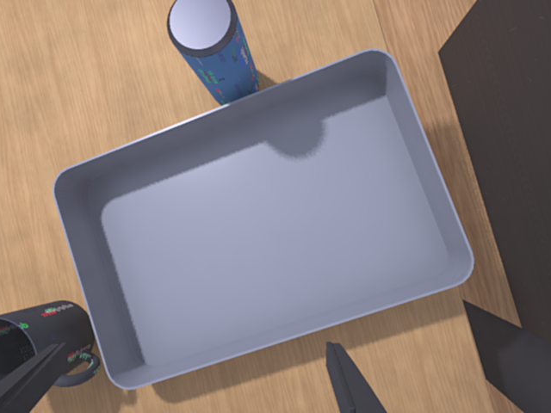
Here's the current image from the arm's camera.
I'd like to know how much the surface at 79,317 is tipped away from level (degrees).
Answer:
88°.
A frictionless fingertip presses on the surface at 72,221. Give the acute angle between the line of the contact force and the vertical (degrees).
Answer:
90°.
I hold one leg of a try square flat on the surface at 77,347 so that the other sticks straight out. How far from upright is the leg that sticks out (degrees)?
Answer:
88°.
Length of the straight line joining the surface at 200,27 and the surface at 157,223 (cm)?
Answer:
21.0 centimeters.
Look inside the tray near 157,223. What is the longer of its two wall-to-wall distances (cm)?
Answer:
33.5 centimeters.
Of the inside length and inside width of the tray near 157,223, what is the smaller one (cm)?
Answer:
21.3 centimeters.
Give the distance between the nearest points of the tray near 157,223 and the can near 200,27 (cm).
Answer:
1.1 centimeters.
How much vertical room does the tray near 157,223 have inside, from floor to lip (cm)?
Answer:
5.5 centimeters.
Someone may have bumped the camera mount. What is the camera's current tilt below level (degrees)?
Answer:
84°.
